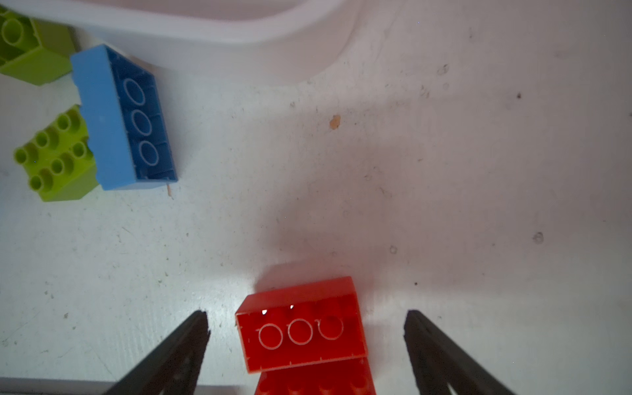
If the chunky blue studded plastic brick at (128, 143) were dragged vertically to the bottom of the photo, would the bottom-left quarter contain it? Return JSON. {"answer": "yes"}
In a left-to-right scan of the image, is the chunky blue studded plastic brick at (128, 143) met after or before the midpoint? Return JSON. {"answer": "before"}
